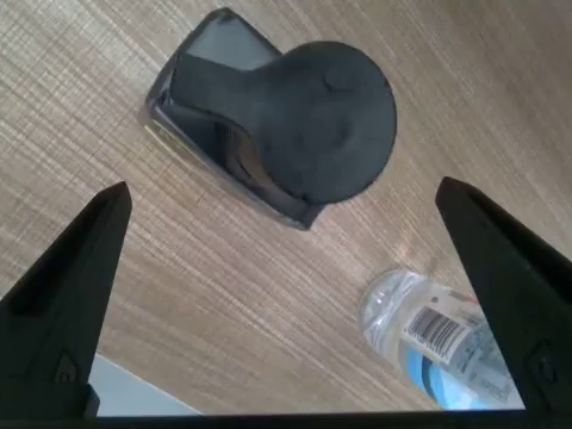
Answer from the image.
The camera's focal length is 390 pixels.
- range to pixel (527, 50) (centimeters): 28
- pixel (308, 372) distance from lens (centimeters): 25
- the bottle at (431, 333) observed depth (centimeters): 20
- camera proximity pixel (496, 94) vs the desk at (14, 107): desk at (14, 107)
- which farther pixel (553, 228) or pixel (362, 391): pixel (553, 228)
